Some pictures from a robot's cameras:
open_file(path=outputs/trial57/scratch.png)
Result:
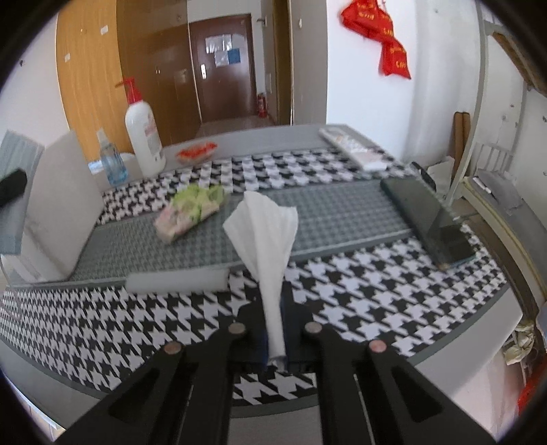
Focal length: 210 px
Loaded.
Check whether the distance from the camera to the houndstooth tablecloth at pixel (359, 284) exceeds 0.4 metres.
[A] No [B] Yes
A
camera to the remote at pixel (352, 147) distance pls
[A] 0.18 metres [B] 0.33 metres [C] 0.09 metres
B
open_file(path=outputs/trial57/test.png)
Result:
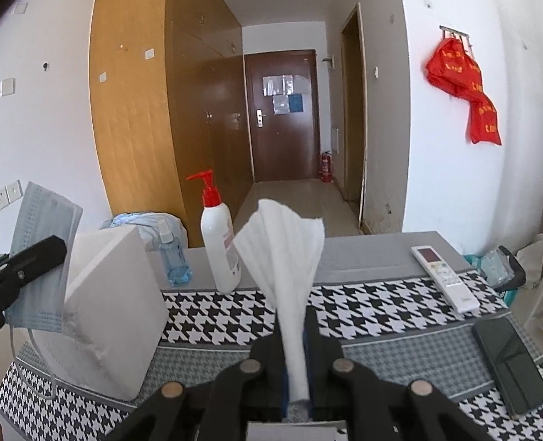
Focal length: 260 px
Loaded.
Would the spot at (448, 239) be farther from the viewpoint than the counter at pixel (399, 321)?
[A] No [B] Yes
B
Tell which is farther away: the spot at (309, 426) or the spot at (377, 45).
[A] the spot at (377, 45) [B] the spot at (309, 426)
A
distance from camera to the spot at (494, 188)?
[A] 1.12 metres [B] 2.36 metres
A
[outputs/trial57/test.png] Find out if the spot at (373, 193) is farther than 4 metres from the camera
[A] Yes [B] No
B
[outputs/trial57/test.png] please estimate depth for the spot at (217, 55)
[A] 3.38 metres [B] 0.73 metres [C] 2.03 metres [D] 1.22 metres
C
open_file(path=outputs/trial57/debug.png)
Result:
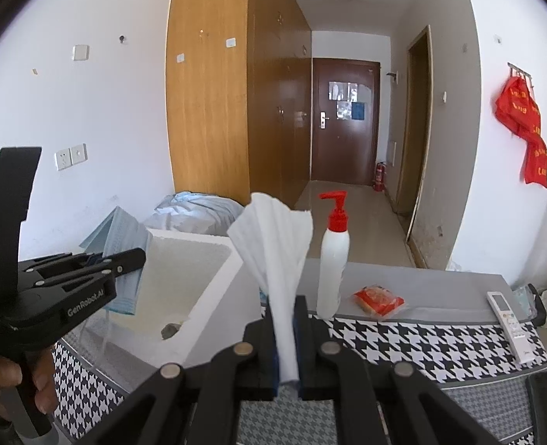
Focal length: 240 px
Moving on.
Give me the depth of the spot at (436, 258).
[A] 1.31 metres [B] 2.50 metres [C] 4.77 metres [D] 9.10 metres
A
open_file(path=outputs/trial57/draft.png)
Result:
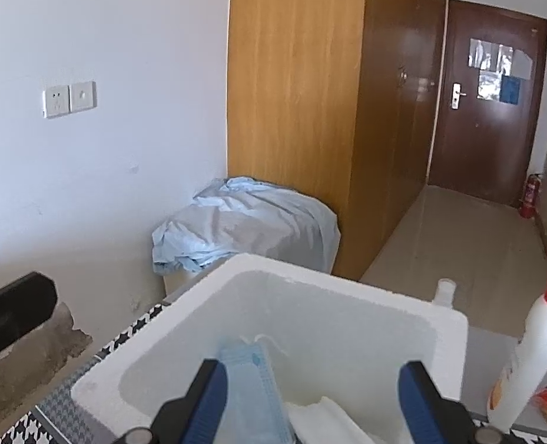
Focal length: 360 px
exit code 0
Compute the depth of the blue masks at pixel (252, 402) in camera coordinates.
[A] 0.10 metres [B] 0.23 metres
B
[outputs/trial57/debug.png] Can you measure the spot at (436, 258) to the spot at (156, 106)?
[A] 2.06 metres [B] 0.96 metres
A
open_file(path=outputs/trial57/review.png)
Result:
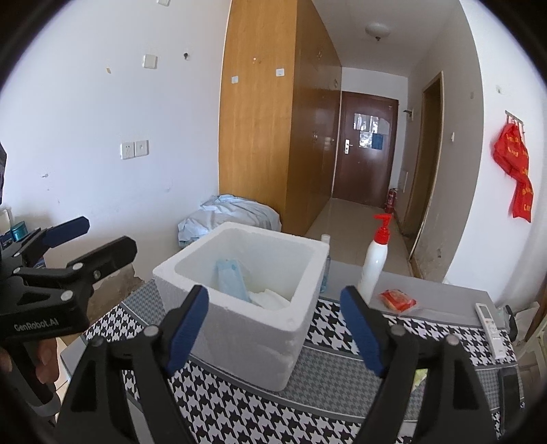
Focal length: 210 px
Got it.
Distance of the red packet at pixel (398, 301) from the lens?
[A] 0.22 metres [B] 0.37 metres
B
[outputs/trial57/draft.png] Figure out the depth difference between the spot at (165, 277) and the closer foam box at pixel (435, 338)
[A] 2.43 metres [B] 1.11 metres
B
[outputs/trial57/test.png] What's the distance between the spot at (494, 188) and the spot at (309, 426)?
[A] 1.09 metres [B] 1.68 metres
B
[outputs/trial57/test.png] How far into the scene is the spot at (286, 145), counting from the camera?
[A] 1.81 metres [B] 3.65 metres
B
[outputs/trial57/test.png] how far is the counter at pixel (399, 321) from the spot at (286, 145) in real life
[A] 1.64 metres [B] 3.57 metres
B
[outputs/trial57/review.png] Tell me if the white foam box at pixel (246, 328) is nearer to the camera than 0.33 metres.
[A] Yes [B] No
A
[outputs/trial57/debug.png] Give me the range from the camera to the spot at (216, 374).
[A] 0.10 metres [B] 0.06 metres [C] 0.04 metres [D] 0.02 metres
B
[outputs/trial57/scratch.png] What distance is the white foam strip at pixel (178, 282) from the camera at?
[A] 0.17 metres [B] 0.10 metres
A
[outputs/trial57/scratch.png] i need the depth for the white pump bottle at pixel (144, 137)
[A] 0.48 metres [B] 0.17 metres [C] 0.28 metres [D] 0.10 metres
C
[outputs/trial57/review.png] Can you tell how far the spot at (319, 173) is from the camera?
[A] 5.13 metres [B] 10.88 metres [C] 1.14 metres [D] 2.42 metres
D
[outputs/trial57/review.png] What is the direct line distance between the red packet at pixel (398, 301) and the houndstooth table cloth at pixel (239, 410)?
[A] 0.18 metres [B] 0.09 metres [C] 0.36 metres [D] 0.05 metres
C
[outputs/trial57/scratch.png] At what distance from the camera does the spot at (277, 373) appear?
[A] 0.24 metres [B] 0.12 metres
B
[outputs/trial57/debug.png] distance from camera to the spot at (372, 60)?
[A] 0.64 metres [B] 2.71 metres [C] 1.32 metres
B
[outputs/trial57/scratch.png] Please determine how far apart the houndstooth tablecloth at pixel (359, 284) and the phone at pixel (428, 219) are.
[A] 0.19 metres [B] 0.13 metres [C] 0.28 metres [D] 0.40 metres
B
